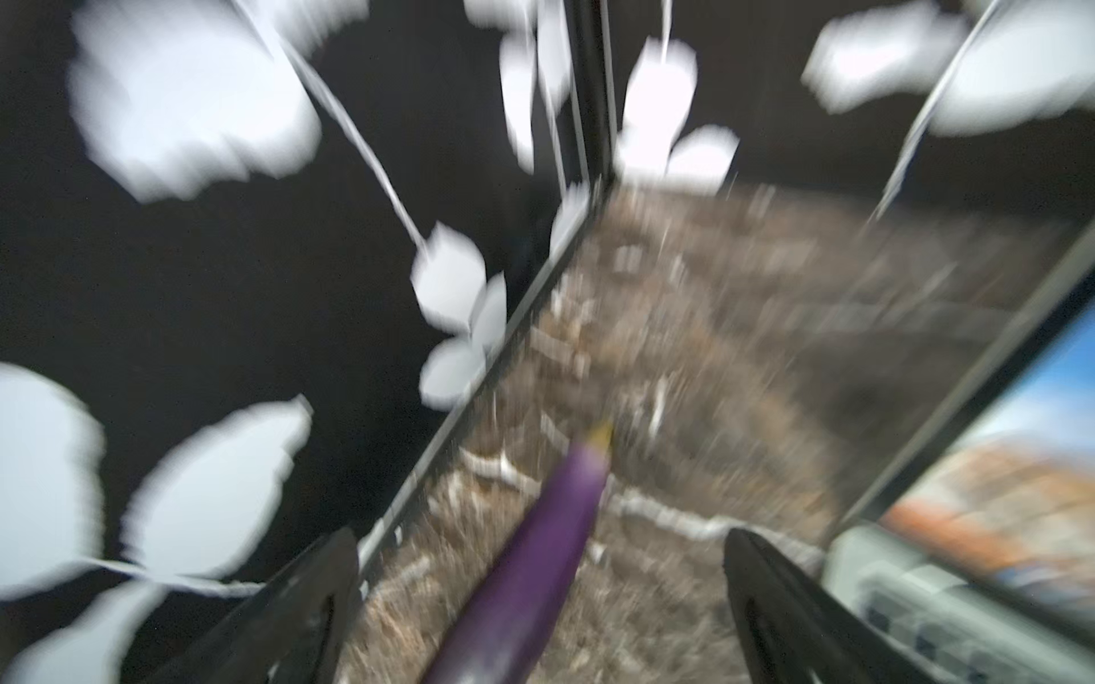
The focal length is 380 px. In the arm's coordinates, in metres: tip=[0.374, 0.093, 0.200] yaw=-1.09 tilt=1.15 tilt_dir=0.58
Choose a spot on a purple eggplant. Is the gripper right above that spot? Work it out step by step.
Purple eggplant: pixel (534, 568)
Going straight down, the gripper lands at: (598, 614)
Gap right in the image ≈ -0.032 m
Gap up in the image ≈ 0.018 m
Image right, in the arm's axes = (cos(yaw), sin(yaw)) = (cos(-1.09), sin(-1.09)) = (0.462, -0.887)
Image up, in the arm's axes = (-sin(yaw), cos(yaw)) = (0.887, 0.462)
Move = gap right × image right + gap up × image up = -0.032 × (0.462, -0.887) + 0.018 × (0.887, 0.462) = (0.001, 0.037) m
Target = tip + move = (0.374, 0.093) + (0.001, 0.037) = (0.375, 0.130) m
Distance to move = √(0.001² + 0.037²) = 0.037 m
Lined up (within 0.02 m)? 0.037 ≥ 0.02, so no
